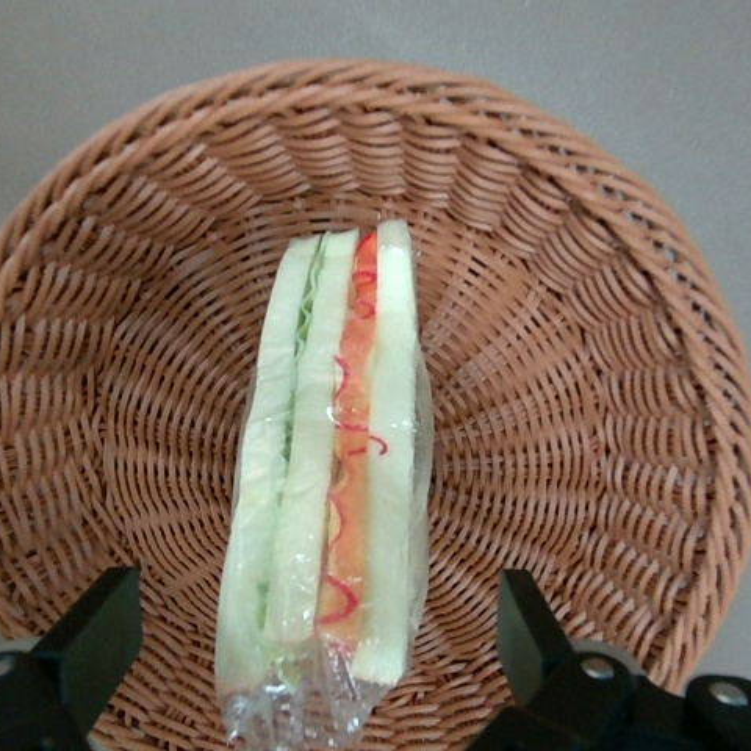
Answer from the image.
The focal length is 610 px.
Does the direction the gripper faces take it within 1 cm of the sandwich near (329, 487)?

No

